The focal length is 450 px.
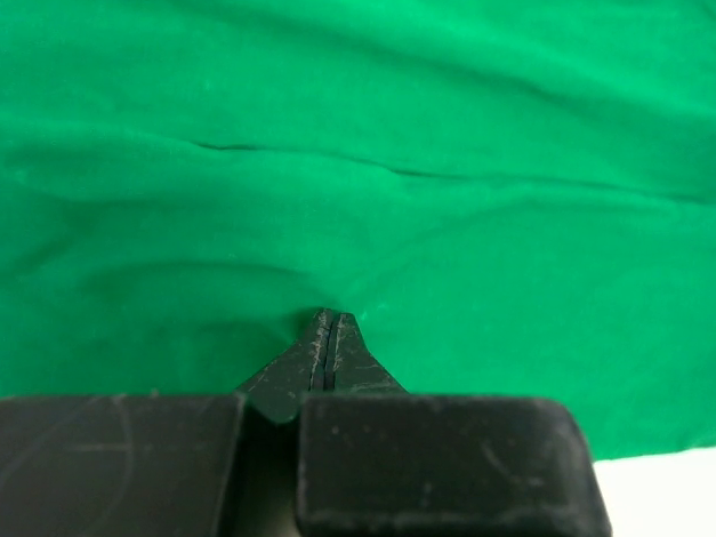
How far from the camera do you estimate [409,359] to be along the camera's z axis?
0.167 meters

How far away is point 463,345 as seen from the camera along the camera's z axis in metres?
0.170

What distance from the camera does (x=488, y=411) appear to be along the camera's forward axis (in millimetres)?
34

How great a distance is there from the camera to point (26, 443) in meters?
0.032

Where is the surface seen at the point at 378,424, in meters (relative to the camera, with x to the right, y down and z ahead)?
(0.002, 0.012, 0.033)

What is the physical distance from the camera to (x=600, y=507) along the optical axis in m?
0.030

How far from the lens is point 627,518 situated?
0.203 metres

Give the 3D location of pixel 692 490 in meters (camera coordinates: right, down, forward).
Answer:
(0.160, 0.107, 0.214)

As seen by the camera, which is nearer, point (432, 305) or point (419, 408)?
point (419, 408)

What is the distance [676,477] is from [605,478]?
0.042 meters

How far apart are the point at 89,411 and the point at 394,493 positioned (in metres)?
0.024

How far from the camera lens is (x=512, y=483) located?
0.031 m

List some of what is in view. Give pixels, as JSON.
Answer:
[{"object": "green cloth", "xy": [360, 131]}]

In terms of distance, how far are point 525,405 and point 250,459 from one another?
0.093 feet

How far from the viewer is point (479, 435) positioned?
0.033 m

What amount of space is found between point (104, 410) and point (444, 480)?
2.6cm

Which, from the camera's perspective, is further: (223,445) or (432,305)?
(432,305)

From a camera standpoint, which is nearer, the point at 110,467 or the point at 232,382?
the point at 110,467
